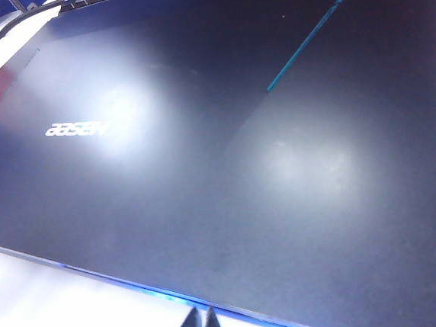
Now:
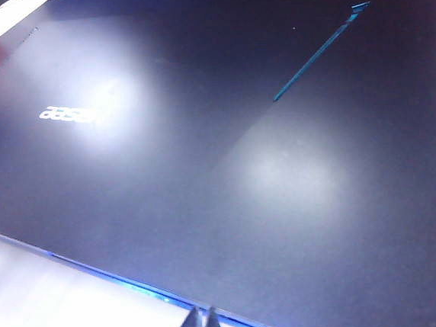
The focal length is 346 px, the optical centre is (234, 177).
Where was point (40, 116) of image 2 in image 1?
[46, 133]
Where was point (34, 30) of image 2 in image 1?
[37, 52]
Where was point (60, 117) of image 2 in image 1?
[64, 132]
